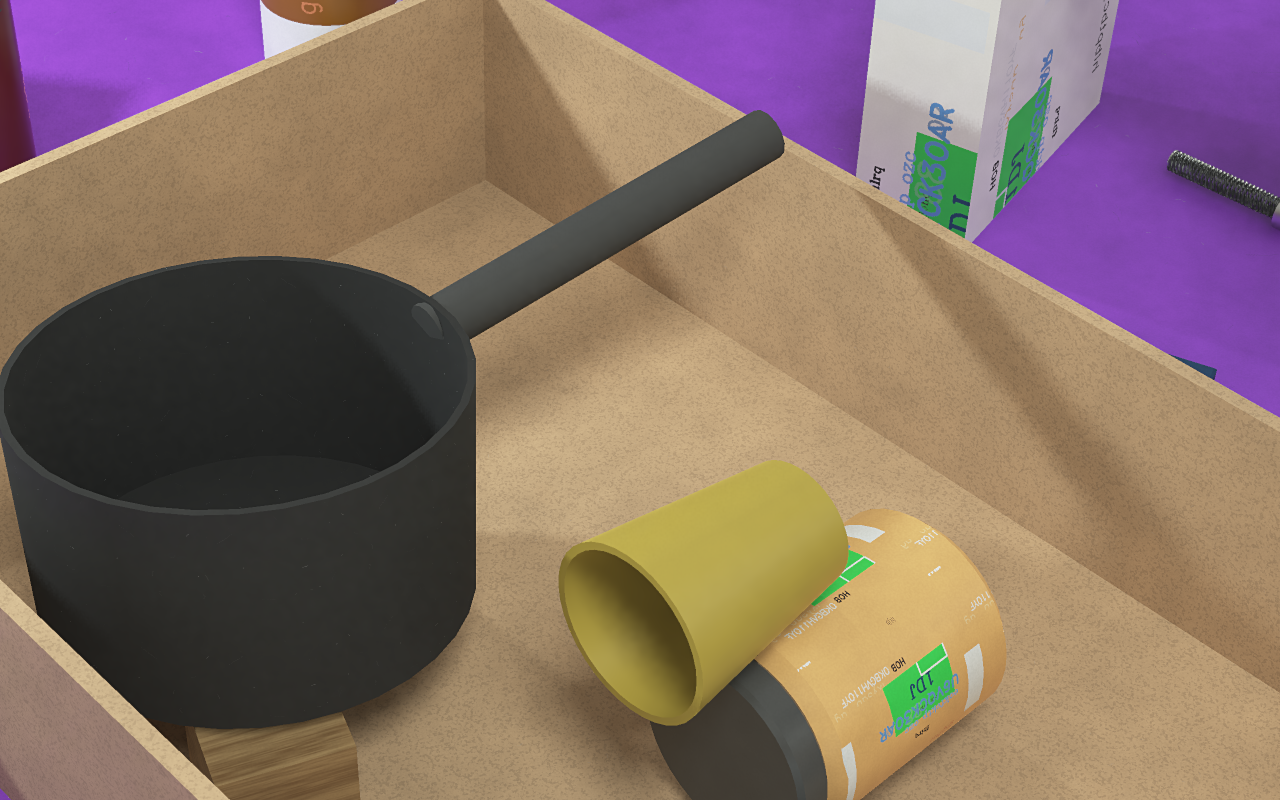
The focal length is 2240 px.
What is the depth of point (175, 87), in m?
1.20
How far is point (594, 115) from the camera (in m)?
1.05
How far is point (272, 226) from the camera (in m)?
1.04
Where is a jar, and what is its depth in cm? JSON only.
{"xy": [851, 675], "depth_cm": 77.8}
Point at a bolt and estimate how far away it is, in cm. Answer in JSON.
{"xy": [1225, 185], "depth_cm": 114.0}
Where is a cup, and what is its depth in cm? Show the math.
Location: (711, 579)
Edges: (593, 669), (801, 469)
Span in pixels = sqrt((801 - 593)^2 + (669 - 469)^2) = 289 px
Actual span ≈ 9.9 cm
Depth = focal length * actual span / span in pixels = 2240 * 9.9 / 289 = 76.7 cm
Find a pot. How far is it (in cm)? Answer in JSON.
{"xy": [280, 427], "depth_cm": 91.0}
